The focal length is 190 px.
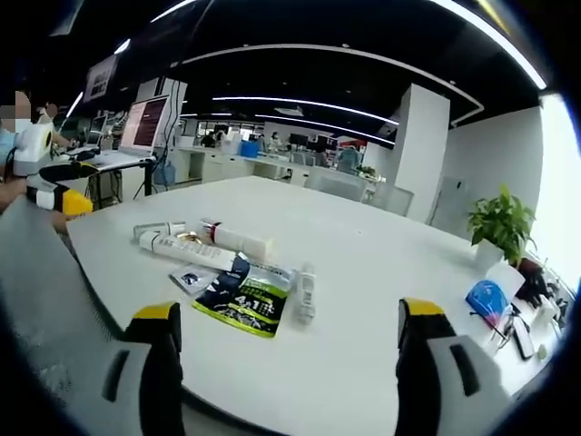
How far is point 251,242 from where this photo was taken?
359mm

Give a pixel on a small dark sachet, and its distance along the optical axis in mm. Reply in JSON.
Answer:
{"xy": [189, 280], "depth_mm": 252}

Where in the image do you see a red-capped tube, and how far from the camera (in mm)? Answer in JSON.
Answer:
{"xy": [236, 240], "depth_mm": 363}

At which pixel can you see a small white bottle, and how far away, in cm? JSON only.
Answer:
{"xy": [306, 291], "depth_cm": 25.3}

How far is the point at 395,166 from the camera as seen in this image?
2.372 meters

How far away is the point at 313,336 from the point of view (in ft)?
0.685

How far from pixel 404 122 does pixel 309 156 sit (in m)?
2.048

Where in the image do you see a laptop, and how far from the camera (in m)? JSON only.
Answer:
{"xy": [141, 127], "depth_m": 0.523}

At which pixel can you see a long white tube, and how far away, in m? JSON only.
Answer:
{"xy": [186, 252], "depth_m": 0.289}

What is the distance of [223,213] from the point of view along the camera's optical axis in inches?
21.29

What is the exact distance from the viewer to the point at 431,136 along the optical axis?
6.196 ft

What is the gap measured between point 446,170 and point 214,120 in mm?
6117

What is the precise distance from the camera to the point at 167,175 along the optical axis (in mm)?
2968

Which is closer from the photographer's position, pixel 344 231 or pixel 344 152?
pixel 344 231

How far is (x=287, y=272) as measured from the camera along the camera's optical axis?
1.077ft

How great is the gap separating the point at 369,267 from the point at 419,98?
275.8 centimetres

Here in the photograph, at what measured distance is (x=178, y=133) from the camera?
3.151m

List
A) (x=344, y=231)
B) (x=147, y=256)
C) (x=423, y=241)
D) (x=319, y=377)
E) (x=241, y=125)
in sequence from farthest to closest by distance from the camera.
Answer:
1. (x=241, y=125)
2. (x=423, y=241)
3. (x=344, y=231)
4. (x=147, y=256)
5. (x=319, y=377)

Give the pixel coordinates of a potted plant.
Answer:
[499, 227]

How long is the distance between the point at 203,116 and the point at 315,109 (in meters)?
3.479

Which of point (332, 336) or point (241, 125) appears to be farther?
point (241, 125)

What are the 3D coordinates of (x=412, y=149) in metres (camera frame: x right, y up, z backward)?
(1.671, 0.925, -2.064)

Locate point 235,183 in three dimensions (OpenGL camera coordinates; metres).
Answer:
(-0.271, 0.175, -0.947)
